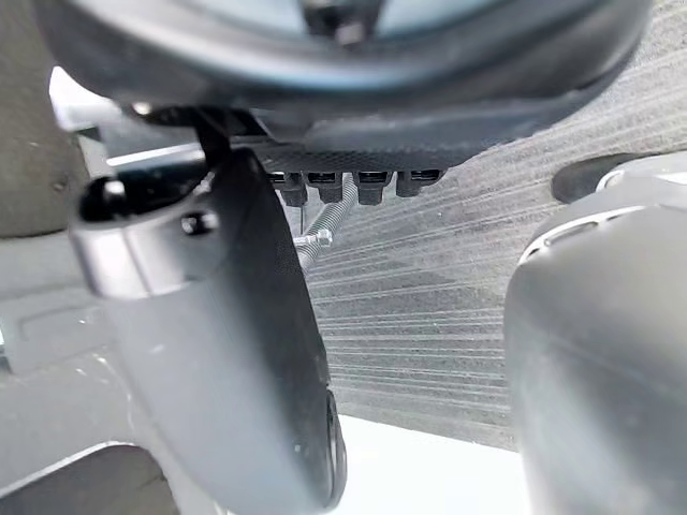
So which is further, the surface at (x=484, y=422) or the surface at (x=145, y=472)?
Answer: surface at (x=484, y=422)
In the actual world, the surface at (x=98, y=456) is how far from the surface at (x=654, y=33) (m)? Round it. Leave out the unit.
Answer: 0.71
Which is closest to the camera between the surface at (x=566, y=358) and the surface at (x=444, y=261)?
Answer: surface at (x=566, y=358)
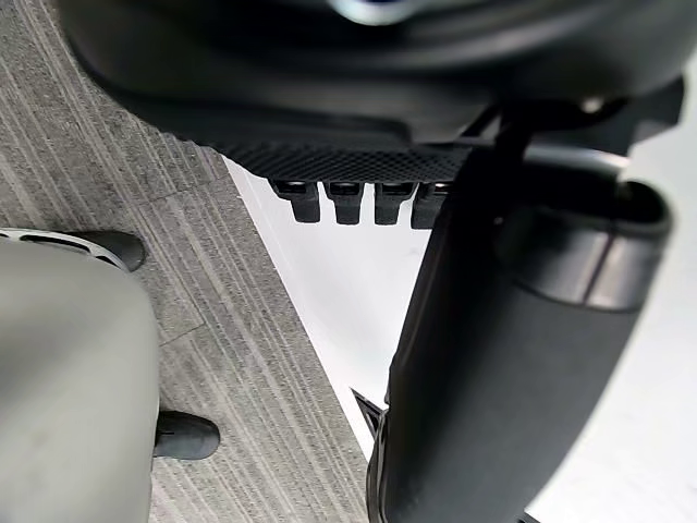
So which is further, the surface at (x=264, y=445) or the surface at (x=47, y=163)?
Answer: surface at (x=264, y=445)
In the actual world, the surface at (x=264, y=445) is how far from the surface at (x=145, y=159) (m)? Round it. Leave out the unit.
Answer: 0.53
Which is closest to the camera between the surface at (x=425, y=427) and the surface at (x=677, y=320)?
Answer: surface at (x=425, y=427)
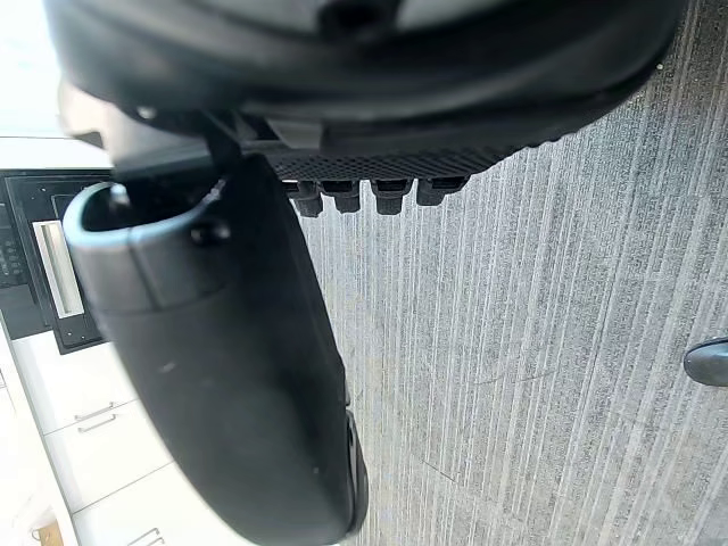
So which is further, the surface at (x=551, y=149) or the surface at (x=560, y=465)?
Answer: surface at (x=560, y=465)
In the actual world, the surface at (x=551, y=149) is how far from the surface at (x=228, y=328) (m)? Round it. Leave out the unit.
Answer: 0.64
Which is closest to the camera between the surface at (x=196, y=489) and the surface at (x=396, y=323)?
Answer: surface at (x=196, y=489)
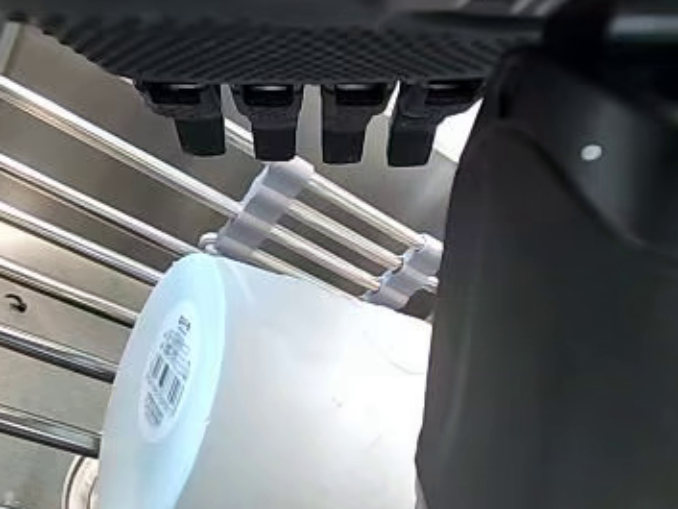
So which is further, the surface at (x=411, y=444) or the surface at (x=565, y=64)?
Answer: surface at (x=411, y=444)
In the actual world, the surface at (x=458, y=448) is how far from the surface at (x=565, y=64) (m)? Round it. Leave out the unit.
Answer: 0.04
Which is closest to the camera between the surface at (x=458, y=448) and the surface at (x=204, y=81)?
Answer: surface at (x=458, y=448)
